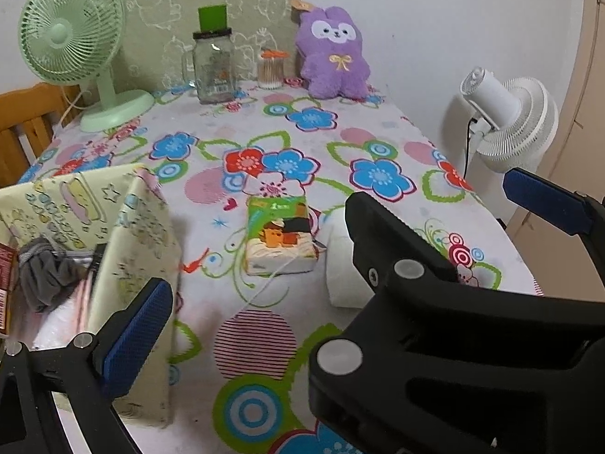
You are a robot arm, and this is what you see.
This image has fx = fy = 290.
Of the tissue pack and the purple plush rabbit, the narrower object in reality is the tissue pack.
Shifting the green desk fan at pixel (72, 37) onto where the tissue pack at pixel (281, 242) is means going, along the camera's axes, 13 inches right, 11 inches down and 3 inches back.
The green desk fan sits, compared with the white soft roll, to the left in the photo.
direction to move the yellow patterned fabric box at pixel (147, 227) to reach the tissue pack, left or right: right
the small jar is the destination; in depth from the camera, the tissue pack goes farther
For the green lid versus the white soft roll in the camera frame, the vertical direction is up.
